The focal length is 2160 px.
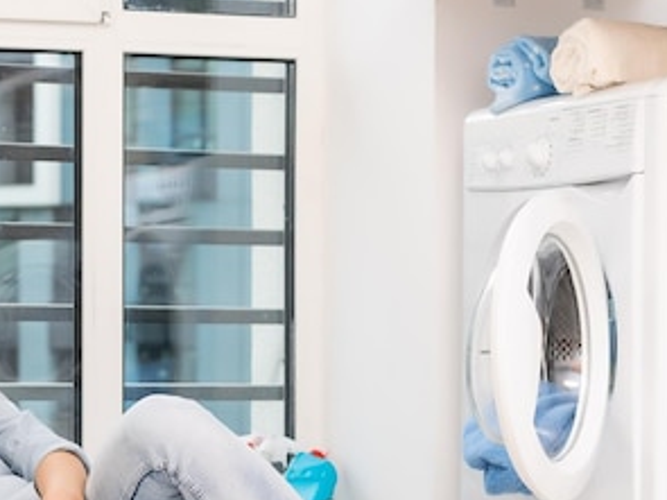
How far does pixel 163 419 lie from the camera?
9.82 feet

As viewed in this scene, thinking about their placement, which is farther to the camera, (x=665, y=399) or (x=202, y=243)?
(x=202, y=243)

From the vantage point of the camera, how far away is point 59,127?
4034 mm

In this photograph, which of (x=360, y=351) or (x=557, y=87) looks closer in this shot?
(x=557, y=87)

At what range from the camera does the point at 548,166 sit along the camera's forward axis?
3347 mm

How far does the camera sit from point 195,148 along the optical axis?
13.6 feet

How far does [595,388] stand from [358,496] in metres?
0.97

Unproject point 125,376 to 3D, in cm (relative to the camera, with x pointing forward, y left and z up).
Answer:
(410, 40, -24)

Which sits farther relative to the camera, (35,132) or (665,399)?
(35,132)

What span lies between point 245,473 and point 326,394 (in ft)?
4.06

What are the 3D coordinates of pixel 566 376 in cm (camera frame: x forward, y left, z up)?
(328, -35, -19)

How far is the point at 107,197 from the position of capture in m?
4.04

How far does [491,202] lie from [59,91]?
0.95 m

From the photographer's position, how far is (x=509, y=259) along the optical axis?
3.17m

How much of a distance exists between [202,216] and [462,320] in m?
0.63

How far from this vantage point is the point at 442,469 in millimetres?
3808

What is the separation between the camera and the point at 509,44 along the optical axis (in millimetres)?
3555

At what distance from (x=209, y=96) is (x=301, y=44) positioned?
0.21m

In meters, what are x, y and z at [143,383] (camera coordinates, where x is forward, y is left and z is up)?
(4.12, 0.36, -0.26)

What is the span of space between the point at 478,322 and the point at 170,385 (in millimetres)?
1059

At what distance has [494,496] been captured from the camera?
11.4 feet
